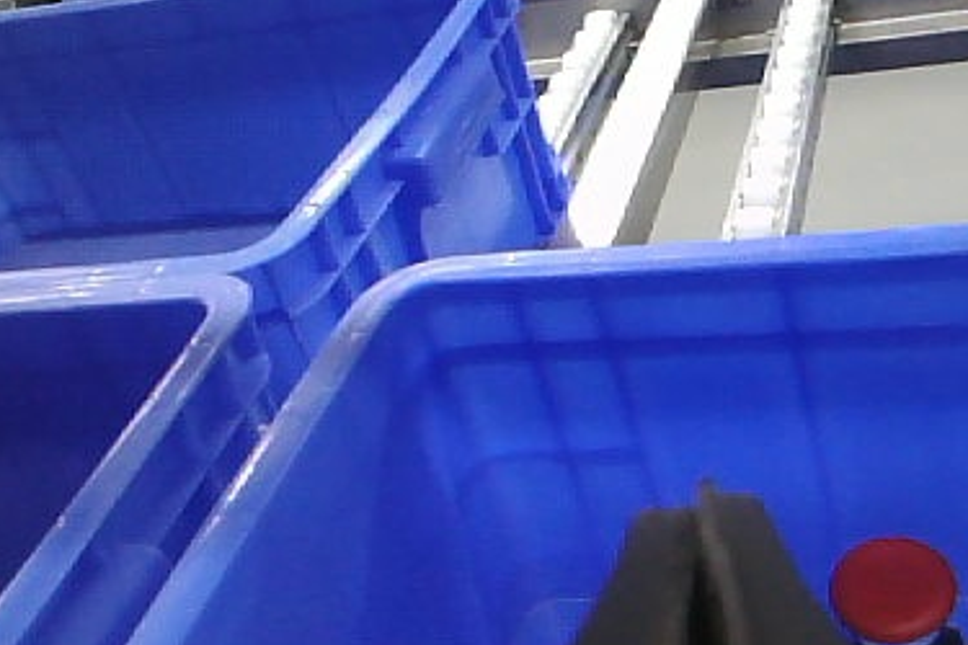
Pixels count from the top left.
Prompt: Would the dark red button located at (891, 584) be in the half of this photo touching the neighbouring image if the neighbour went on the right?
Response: yes

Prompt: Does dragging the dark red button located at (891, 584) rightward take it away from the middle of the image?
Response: yes

